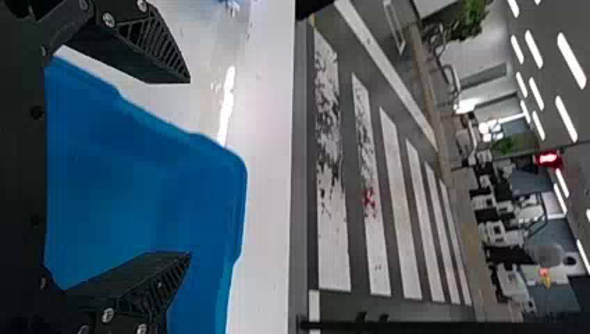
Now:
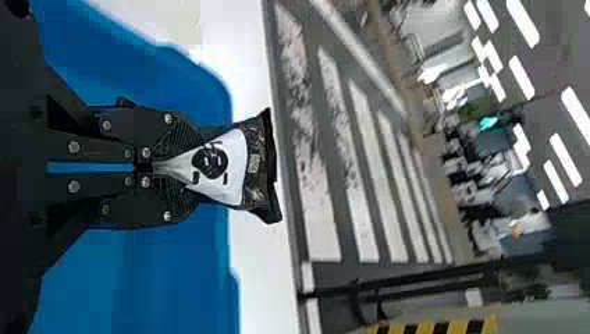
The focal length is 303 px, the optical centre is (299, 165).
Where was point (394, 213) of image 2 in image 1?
[412, 247]
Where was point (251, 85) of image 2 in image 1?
[272, 142]
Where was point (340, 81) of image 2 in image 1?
[370, 109]
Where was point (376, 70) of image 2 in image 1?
[410, 97]
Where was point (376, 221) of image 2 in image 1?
[392, 254]
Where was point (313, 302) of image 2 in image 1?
[316, 332]
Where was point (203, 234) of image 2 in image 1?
[206, 304]
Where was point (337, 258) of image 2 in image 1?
[346, 288]
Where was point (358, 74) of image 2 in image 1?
[390, 102]
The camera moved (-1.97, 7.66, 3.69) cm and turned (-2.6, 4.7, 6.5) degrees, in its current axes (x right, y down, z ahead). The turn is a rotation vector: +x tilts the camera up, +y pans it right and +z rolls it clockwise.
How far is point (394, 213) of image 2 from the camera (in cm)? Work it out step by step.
Match in image 1: (412, 247)
Lens distortion: small
Corrected for the turn = (412, 247) rotated by (2.6, -4.7, -6.5) degrees = (391, 219)
Parallax in y = 219 − 213 = 6 px, too small to triangulate
Estimated depth ≈ 351.0 cm
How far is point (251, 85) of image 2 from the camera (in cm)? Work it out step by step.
Match in image 1: (272, 142)
Lens distortion: small
Corrected for the turn = (272, 142) rotated by (2.6, -4.7, -6.5) degrees = (243, 132)
Parallax in y = 132 − 85 = 47 px
Pixels from centre = 132 − 165 = -33 px
Depth = (focal length × move down − pixels from centre × move ahead) ÷ parallax = (303 × 7.66 − (-33) × 3.69) ÷ 47 = (2320.98 − (-121.77)) ÷ 47 = 2442.75 ÷ 47 = 52.0 cm
